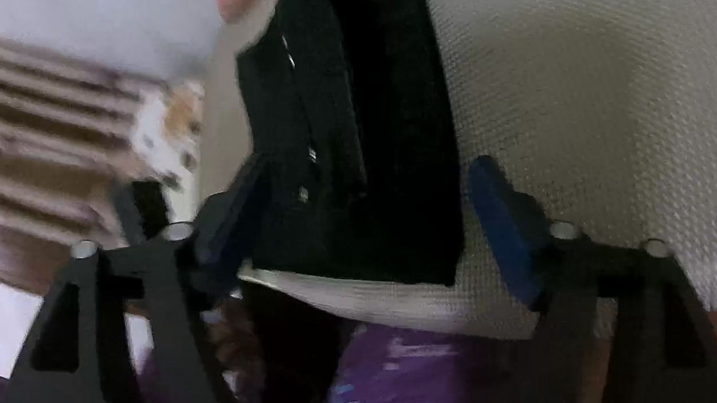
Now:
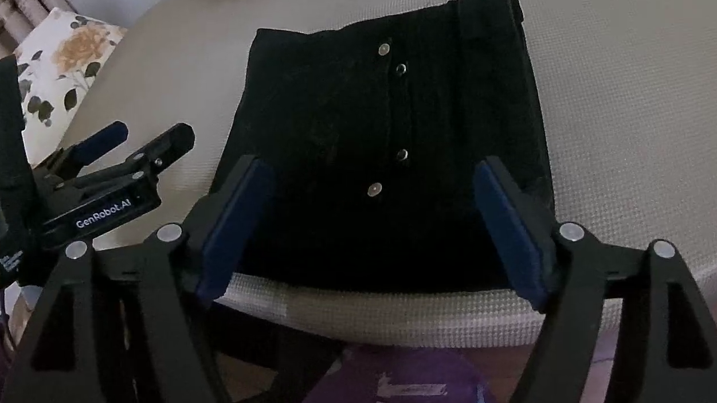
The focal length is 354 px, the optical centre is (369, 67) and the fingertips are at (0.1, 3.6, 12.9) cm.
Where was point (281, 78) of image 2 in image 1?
[261, 88]
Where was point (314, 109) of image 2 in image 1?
[291, 110]
